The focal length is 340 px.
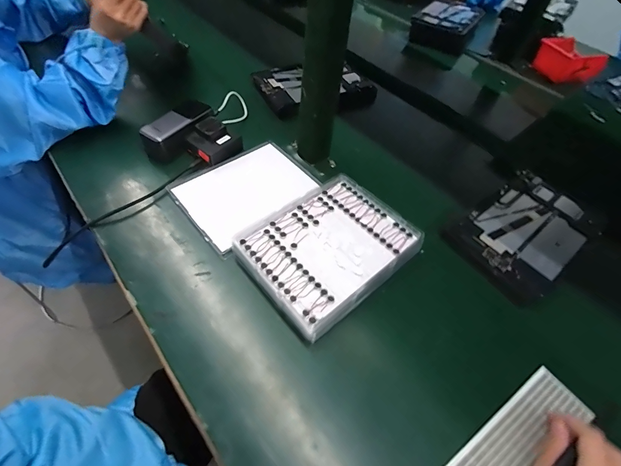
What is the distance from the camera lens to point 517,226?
0.550 metres

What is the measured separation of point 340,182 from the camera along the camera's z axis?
1.795ft

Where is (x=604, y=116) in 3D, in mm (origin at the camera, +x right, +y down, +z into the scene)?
(680, -271, 799)

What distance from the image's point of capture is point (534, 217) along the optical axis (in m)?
0.568

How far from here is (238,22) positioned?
1323 millimetres

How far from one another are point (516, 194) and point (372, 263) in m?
0.330

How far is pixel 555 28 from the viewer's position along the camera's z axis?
0.919 m

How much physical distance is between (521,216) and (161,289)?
56.0cm

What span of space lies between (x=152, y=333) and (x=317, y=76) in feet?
1.324

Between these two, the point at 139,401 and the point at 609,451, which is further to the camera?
the point at 139,401

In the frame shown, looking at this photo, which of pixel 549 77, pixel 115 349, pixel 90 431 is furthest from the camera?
pixel 115 349

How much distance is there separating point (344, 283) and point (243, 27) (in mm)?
1301

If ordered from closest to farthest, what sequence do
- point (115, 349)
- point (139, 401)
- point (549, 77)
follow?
point (139, 401) → point (549, 77) → point (115, 349)

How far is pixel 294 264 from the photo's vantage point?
449 mm

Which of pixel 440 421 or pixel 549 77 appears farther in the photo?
pixel 549 77

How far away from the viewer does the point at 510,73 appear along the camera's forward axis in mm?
951

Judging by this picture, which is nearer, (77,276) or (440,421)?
(440,421)

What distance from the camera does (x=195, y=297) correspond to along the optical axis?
0.448m

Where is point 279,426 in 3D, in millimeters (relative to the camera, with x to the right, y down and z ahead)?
(-33, 203, 365)

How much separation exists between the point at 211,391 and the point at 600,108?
1030 mm

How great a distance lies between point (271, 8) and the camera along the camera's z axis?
1.250 metres

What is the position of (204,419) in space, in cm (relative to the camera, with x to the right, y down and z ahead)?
(-11.2, 19.7, 36.5)

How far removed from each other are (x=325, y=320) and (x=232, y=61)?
1248mm
